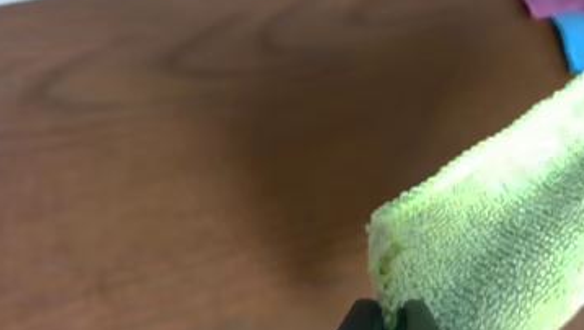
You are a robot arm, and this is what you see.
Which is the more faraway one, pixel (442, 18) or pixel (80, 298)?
Pixel (442, 18).

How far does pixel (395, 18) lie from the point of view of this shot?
0.575 m.

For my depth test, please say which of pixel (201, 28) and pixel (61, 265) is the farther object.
Pixel (201, 28).

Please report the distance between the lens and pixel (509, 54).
0.575 m.

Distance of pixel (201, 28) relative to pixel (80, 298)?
0.266 m.

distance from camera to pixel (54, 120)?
0.491 m.

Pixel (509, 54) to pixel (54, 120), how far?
0.465 m.

